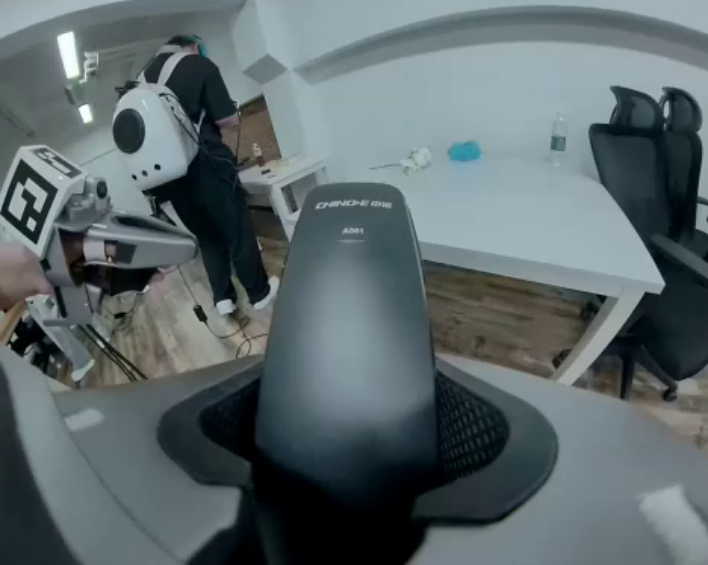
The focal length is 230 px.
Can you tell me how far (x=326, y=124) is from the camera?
5.139 feet

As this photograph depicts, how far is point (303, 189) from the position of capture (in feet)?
6.497

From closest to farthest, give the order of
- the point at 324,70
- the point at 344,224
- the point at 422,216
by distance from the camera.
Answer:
the point at 344,224 < the point at 422,216 < the point at 324,70

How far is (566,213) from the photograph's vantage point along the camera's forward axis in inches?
16.98

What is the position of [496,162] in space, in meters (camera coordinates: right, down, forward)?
(0.623, -0.499, 0.803)

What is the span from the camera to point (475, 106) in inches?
37.79

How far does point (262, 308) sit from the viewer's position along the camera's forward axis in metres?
1.514

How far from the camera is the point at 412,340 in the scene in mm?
91

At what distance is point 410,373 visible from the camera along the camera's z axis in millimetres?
87

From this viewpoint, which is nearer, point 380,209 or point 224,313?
point 380,209

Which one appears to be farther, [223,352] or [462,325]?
[223,352]

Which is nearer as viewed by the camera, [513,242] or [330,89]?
[513,242]

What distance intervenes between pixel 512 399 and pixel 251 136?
2.978 meters

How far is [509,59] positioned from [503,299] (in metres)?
1.315

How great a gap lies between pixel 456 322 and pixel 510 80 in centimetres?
133.2

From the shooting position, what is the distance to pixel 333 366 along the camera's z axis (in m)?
0.080

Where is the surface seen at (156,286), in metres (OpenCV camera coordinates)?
(-2.100, 0.112, 2.022)

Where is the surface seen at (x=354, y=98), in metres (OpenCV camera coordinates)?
(0.004, -1.296, 1.309)

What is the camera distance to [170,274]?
2152 millimetres

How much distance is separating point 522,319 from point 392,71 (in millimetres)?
1649

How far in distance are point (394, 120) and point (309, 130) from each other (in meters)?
0.712

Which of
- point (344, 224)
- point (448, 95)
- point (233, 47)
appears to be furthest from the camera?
point (233, 47)
